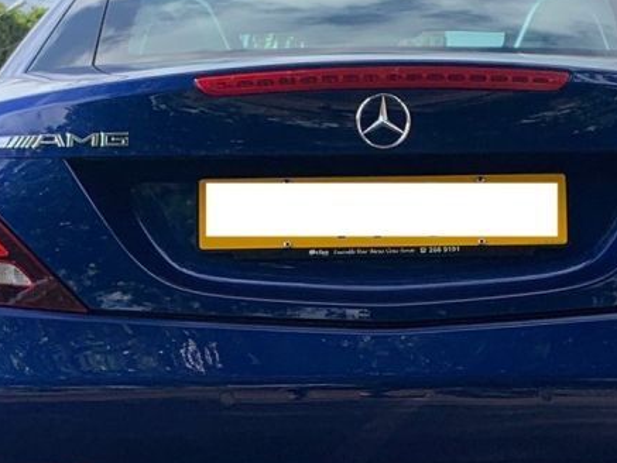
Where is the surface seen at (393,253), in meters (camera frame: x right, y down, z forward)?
(0.13, 0.03, 2.54)

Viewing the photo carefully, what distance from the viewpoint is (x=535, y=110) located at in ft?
8.43

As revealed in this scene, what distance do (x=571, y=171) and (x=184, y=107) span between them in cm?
60

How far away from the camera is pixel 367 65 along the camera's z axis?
2578mm

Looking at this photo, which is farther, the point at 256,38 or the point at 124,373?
the point at 256,38

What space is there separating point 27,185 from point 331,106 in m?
0.48

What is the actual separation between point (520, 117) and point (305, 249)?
38 centimetres

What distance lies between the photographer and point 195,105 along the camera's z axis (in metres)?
2.59

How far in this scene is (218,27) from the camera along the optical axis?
3.24 metres

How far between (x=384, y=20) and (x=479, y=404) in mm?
990

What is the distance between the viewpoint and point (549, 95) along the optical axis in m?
2.58

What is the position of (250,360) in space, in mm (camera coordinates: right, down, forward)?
(-84, 189, 2477)

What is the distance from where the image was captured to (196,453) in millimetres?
2495

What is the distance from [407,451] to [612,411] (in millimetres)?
306

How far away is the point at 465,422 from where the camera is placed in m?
2.47

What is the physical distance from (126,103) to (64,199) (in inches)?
6.9

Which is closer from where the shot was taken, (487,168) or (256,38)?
(487,168)

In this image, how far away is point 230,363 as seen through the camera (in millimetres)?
2479

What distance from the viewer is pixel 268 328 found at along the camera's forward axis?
2498mm

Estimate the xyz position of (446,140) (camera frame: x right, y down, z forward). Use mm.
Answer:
(208, -137, 2550)

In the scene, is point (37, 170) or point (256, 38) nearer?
point (37, 170)
